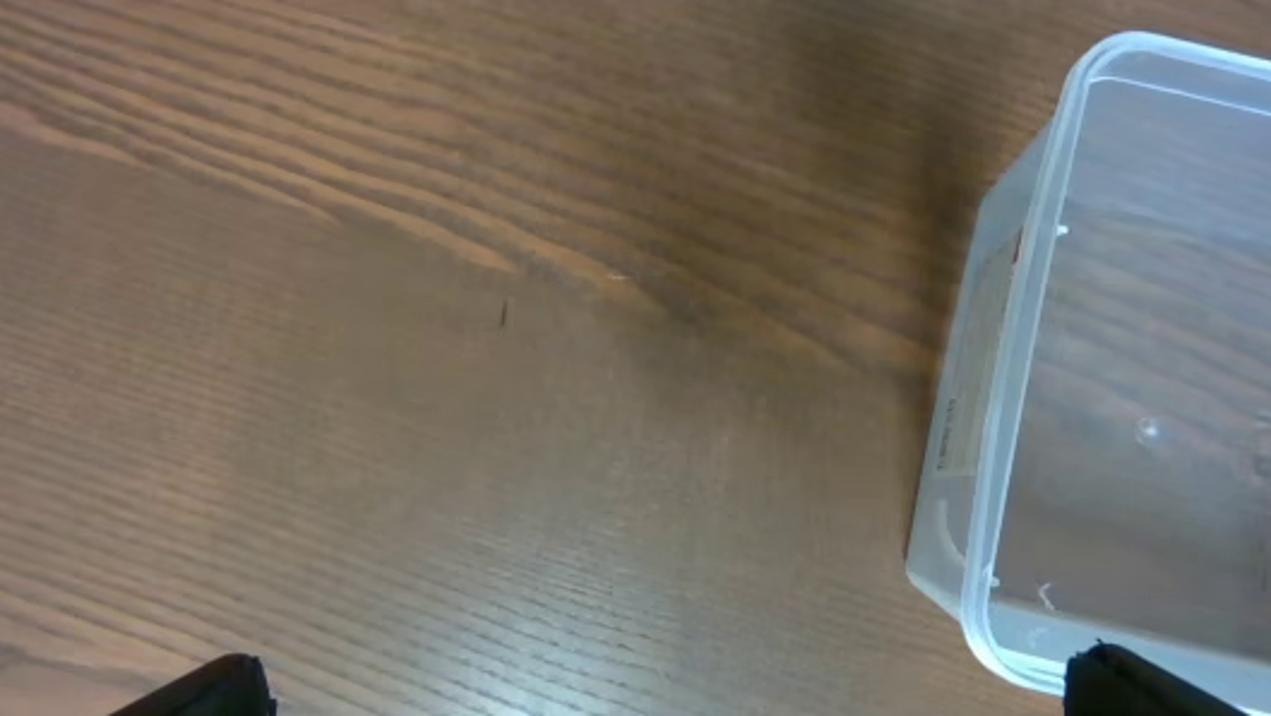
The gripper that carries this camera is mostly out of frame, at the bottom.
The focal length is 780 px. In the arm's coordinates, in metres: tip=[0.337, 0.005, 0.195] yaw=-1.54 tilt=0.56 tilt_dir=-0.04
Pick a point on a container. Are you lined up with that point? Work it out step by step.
Container: pixel (1188, 484)
Where the gripper would land: (665, 555)
Offset right in the image ≈ 0.206 m
Offset up in the image ≈ 0.030 m
Image right, in the arm's axes = (cos(yaw), sin(yaw)) = (cos(-1.54), sin(-1.54)) = (0.031, -1.000)
Image up, in the arm's axes = (-sin(yaw), cos(yaw)) = (1.000, 0.031)
Move = offset right * image right + offset up * image up = 0.206 * (0.031, -1.000) + 0.030 * (1.000, 0.031) = (0.036, -0.205) m
Goal = tip + move = (0.337, 0.005) + (0.036, -0.205) = (0.373, -0.200) m
Distance to move = sqrt(0.036^2 + (-0.205)^2) = 0.208 m
Lined up (within 0.02 m)? 0.208 >= 0.02, so no
